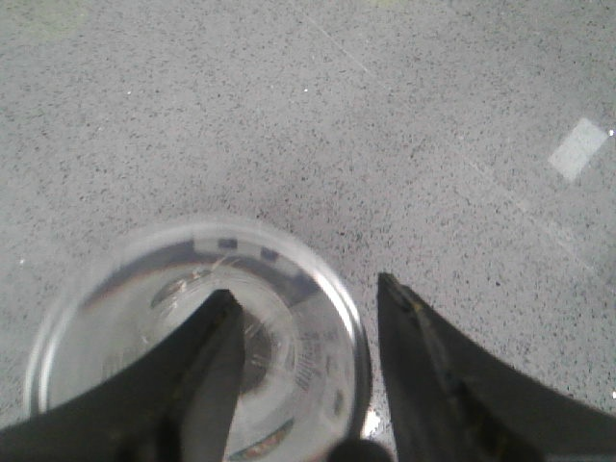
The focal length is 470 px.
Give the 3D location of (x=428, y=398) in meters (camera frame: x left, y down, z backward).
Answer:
(-0.022, 0.034, -0.085)

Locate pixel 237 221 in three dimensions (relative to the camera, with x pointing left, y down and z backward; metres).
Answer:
(0.051, 0.009, -0.333)

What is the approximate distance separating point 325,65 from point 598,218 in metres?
0.243

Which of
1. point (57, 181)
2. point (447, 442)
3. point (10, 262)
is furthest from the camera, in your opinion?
point (57, 181)

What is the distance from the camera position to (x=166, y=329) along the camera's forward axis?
0.291 m

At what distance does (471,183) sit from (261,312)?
189 mm

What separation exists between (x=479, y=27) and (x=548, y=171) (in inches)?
5.55

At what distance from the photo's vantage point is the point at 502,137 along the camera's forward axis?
1.249 feet

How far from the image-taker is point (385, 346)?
11.8 centimetres

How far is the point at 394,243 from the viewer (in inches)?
13.42

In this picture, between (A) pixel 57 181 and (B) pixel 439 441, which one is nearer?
(B) pixel 439 441

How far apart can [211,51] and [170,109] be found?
0.198 feet

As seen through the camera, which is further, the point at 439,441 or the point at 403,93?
the point at 403,93

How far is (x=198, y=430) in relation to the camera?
83 mm

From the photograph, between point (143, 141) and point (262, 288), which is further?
point (143, 141)

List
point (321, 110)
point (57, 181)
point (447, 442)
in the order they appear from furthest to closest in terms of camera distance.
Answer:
point (321, 110)
point (57, 181)
point (447, 442)

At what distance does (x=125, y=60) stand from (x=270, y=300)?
219mm

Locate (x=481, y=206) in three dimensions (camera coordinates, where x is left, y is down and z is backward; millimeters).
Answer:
(-131, -2, -358)

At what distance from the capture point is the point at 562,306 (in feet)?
1.114

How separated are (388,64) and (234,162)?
154 mm

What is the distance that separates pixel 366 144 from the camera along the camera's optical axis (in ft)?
1.197

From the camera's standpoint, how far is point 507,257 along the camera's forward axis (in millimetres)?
347

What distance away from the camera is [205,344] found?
0.291 feet
